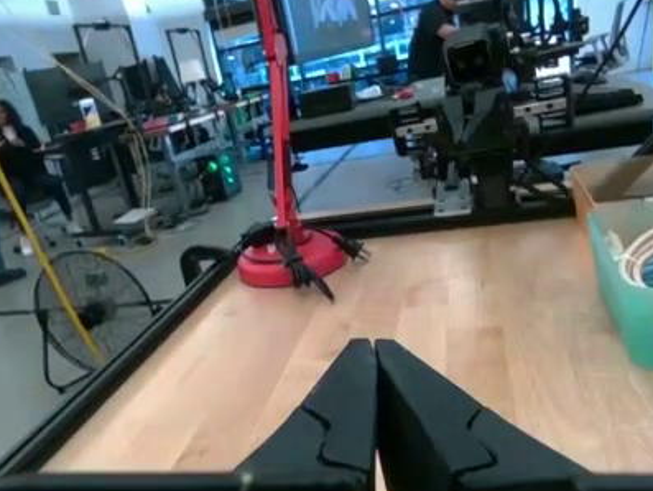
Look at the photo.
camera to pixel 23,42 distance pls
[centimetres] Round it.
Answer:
approximately 530 centimetres
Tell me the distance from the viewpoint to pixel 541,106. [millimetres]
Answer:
approximately 522 millimetres
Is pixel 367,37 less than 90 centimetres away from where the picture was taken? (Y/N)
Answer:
N
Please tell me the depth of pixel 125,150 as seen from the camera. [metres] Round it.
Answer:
approximately 4.88 metres
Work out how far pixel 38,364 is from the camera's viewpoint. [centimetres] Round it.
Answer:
approximately 260 centimetres
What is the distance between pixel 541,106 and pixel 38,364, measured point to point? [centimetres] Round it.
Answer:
approximately 275 centimetres
